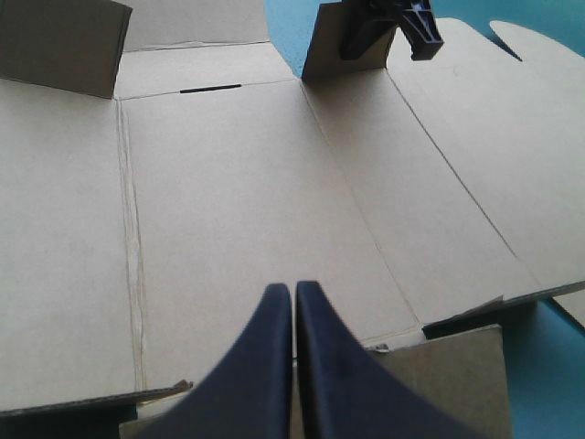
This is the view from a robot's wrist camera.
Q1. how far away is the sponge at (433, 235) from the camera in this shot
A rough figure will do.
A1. I don't see a sponge.

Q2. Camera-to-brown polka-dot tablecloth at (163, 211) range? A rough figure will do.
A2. There isn't a brown polka-dot tablecloth in this view.

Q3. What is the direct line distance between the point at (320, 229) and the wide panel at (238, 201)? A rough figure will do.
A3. Around 68 mm.

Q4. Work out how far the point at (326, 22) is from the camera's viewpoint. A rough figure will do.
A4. Its depth is about 438 mm.

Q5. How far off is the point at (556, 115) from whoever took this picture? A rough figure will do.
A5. About 492 mm.

